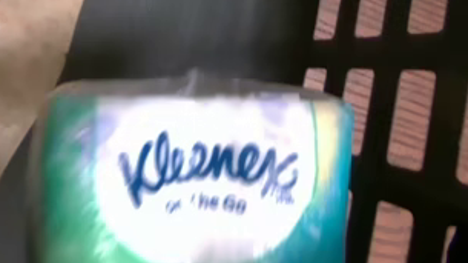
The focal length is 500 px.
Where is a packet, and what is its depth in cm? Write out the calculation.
Location: (192, 168)
Edge pixels: (31, 206), (346, 206)
Size in the image = 346 - 31 = 315 px
True size ≈ 4.7 cm
Distance from the camera = focal length * true size / size in the image = 500 * 4.7 / 315 = 7.5 cm
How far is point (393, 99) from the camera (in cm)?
14.1
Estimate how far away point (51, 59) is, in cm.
16.5
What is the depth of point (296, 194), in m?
0.074
